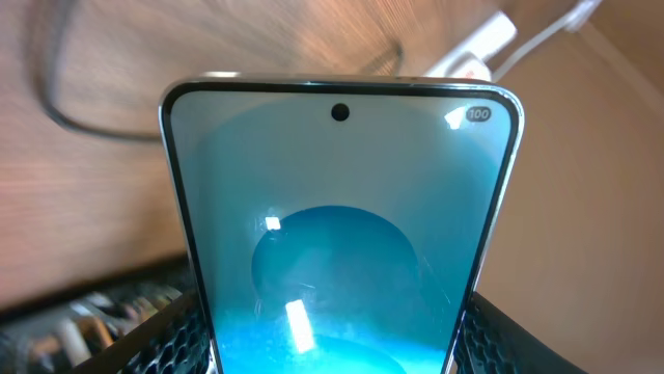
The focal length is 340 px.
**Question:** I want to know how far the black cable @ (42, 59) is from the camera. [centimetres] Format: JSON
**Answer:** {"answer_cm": 13.9}

